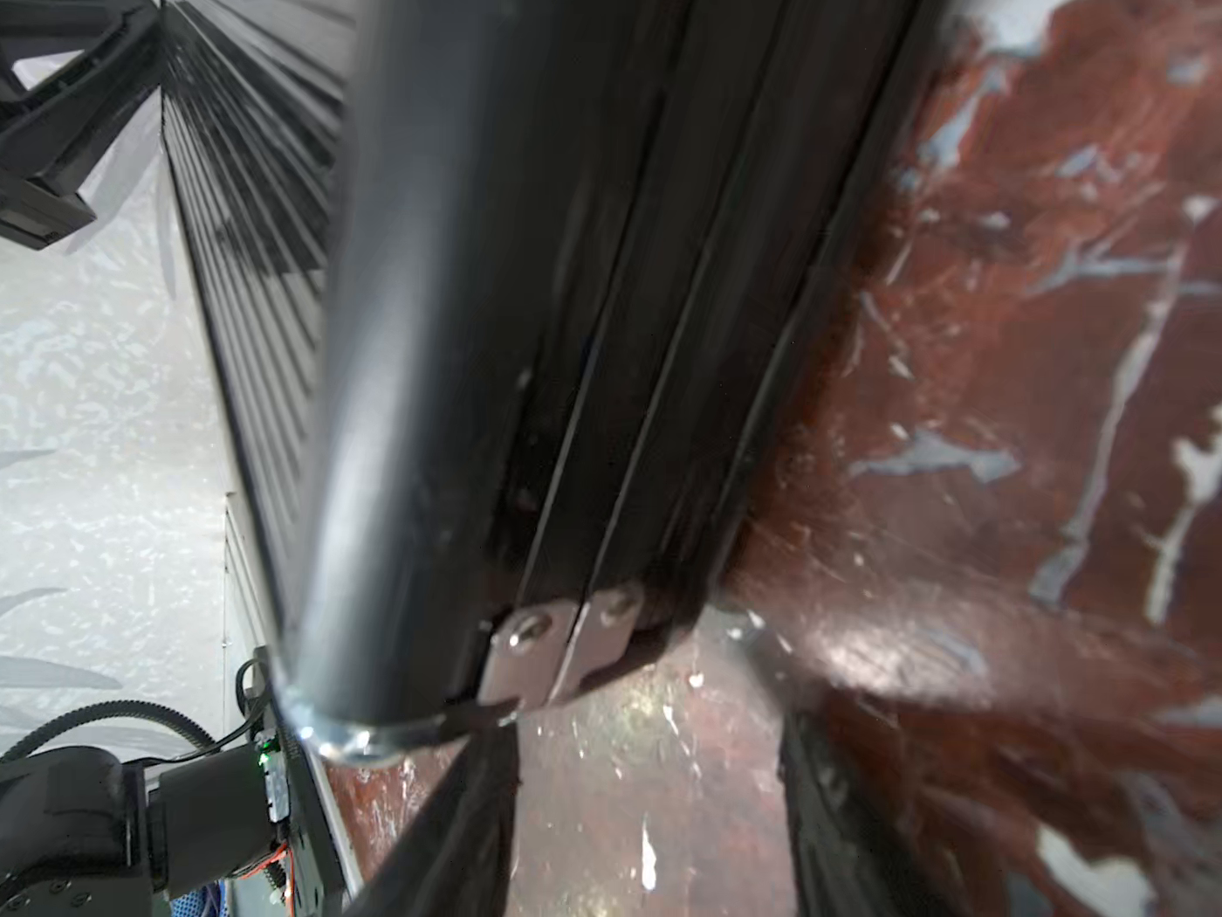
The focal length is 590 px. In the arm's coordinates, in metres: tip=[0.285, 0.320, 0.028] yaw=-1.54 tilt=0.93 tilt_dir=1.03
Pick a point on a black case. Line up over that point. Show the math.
Black case: at (538, 108)
Going straight down, the gripper lands at: (728, 696)
Error right in the image ≈ 0.032 m (measured parallel to the ground, though from here the point appears left of the landing spot)
Error up in the image ≈ 0.072 m
Image right, in the arm's axes = (cos(yaw), sin(yaw)) = (cos(-1.54), sin(-1.54)) = (0.031, -1.000)
Image up, in the arm's axes = (-sin(yaw), cos(yaw)) = (1.000, 0.031)
Move = error right · image right + error up · image up = 0.032 · (0.031, -1.000) + 0.072 · (1.000, 0.031) = (0.073, -0.030) m
New position = tip + move = (0.285, 0.320) + (0.073, -0.030) = (0.358, 0.290) m
Length of the move = √(0.073² + (-0.030)²) = 0.079 m
Already lined up (within 0.02 m)? 0.079 ≥ 0.02, so no
